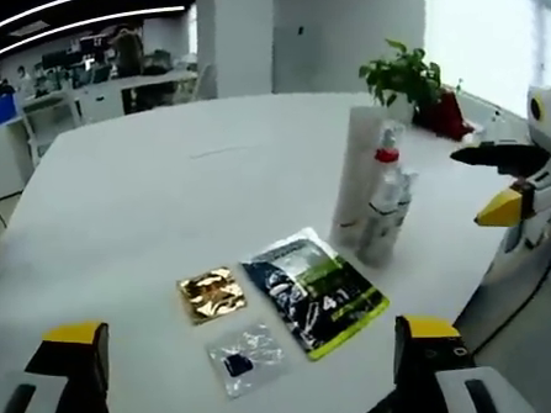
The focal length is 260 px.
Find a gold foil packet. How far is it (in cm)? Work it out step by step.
Pixel: (212, 295)
Endpoints: (185, 304), (238, 285)
Span in the image = √((238 − 185)² + (304 − 285)²) = 56 px
True span ≈ 6.4 cm
Distance from the camera = focal length × true span ÷ span in the image = 260 × 6.4 ÷ 56 = 29.7 cm
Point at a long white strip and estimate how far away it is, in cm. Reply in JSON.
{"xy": [180, 8], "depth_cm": 415.8}
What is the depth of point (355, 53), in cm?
242.8
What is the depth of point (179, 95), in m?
2.499
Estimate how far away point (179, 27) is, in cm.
436.5
